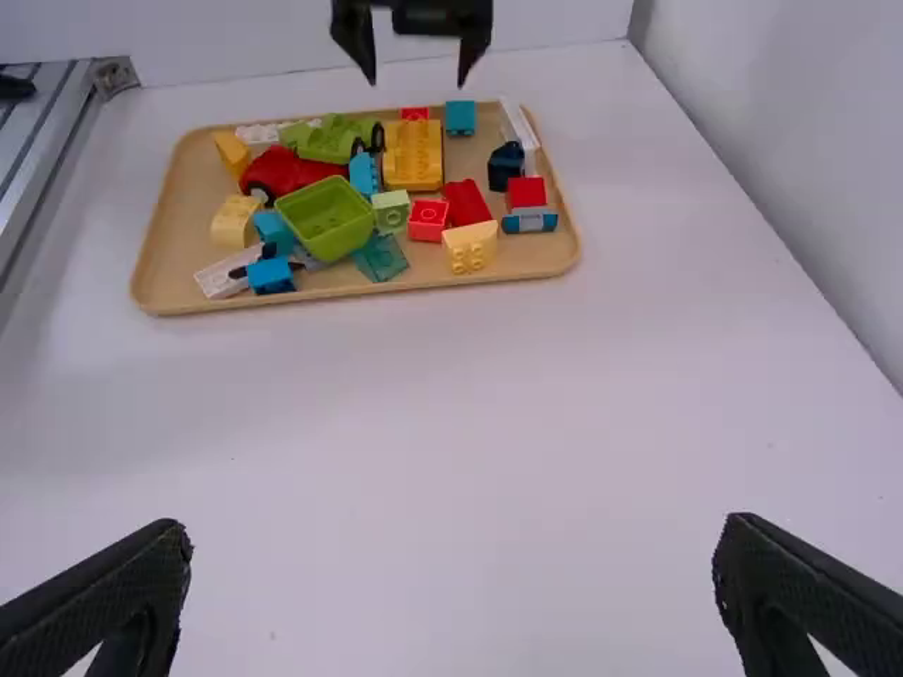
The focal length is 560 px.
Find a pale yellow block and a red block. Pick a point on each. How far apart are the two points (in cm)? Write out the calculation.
Pale yellow block: at (471, 246), depth ≈ 45.0 cm
Red block: at (469, 208), depth ≈ 48.5 cm
Difference across the image ≈ 4.0 cm
Depth difference = 48.5 - 45.0 = 3.5 cm
Straight-line distance = √(difference across the image² + depth difference²) = √(4.0² + 3.5²) = 5.3 cm
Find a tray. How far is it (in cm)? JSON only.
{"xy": [177, 250], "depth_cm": 49.3}
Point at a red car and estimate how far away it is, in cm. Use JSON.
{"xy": [277, 172], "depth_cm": 51.3}
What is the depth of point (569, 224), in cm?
49.5
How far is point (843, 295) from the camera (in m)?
0.459
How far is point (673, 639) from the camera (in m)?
0.300
